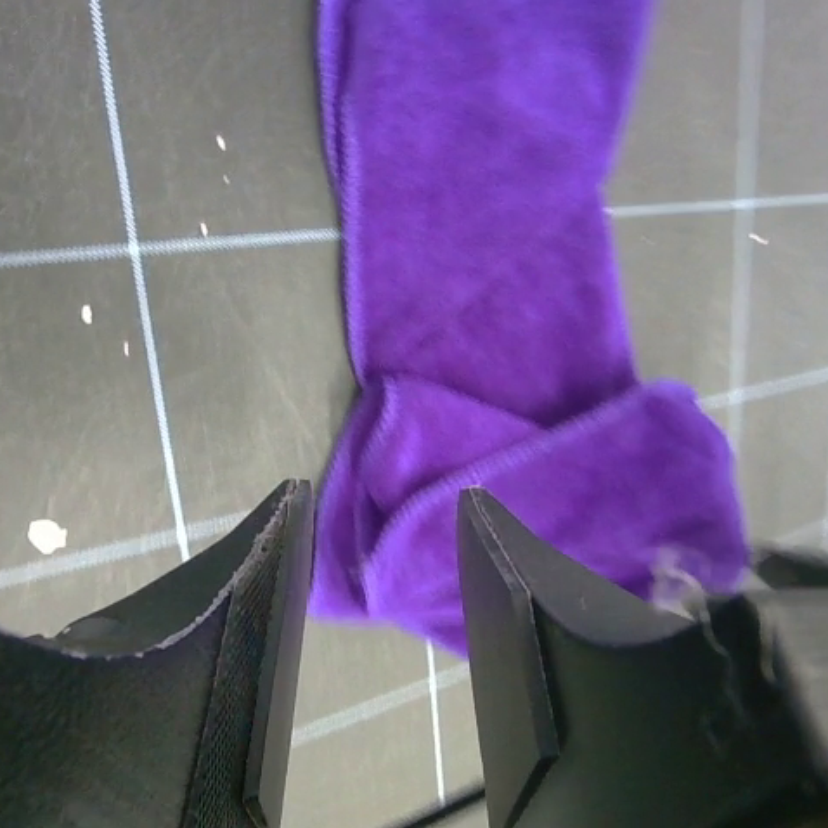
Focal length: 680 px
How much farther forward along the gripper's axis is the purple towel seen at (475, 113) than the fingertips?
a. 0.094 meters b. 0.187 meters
b

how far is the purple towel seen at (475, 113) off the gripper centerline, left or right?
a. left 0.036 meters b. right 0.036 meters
b

